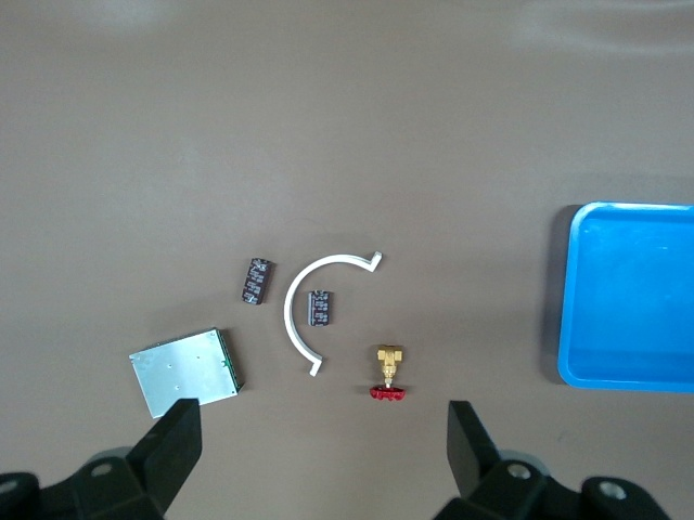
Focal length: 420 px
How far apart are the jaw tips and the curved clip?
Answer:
about 0.427 m
